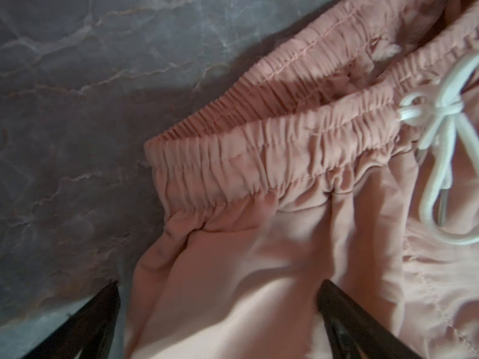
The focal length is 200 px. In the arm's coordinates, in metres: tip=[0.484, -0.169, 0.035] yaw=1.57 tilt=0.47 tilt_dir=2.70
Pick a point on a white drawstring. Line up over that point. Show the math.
White drawstring: pixel (447, 110)
Going straight down, the gripper lands at: (209, 272)
Error right in the image ≈ 0.112 m
Error up in the image ≈ 0.081 m
Image right, in the arm's axes = (cos(yaw), sin(yaw)) = (cos(1.57), sin(1.57)) = (0.001, 1.000)
Image up, in the arm's axes = (-sin(yaw), cos(yaw)) = (-1.000, 0.001)
Move = error right × image right + error up × image up = 0.112 × (0.001, 1.000) + 0.081 × (-1.000, 0.001) = (-0.081, 0.112) m
Target = tip + move = (0.484, -0.169) + (-0.081, 0.112) = (0.403, -0.057) m
Distance to move = √((-0.081)² + 0.112²) = 0.138 m
Lined up before moving (within 0.02 m)? 0.138 ≥ 0.02, so no
